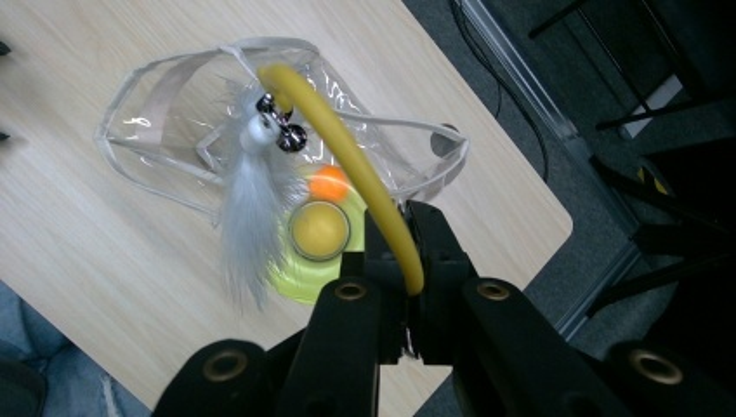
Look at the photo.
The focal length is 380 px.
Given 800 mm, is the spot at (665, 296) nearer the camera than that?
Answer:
No
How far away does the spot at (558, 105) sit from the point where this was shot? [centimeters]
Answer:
About 134.9 cm
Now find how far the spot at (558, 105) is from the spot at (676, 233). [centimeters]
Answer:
About 59.0 cm
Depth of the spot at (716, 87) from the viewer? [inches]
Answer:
About 45.7 in
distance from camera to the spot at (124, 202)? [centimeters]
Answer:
About 44.5 cm
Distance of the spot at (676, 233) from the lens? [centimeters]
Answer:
About 127.3 cm
